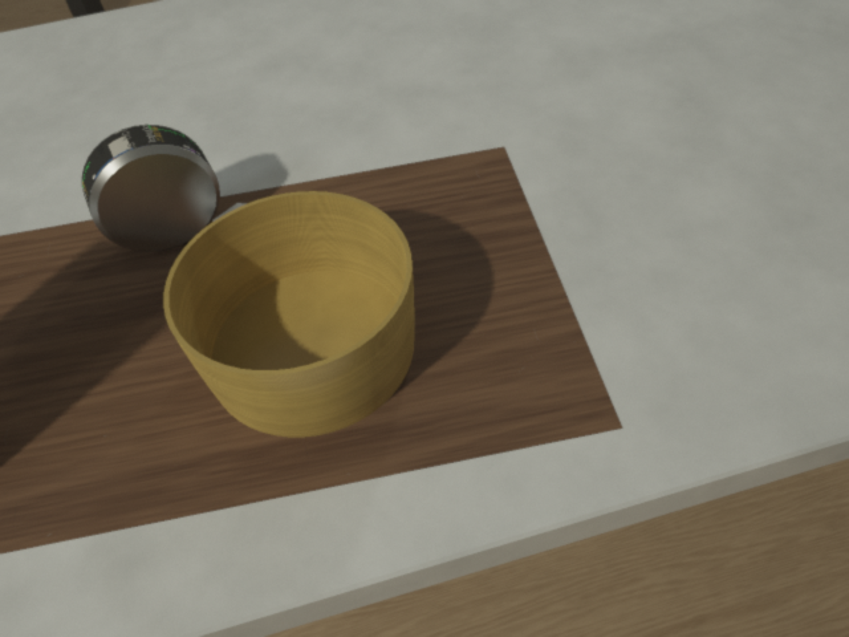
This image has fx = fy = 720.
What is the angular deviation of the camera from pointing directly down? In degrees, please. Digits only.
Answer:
40
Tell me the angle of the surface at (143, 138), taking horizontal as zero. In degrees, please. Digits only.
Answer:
12
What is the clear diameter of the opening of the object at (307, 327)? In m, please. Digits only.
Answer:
0.132
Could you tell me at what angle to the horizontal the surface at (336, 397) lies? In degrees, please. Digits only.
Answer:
86
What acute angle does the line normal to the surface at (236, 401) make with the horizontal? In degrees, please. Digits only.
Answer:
5
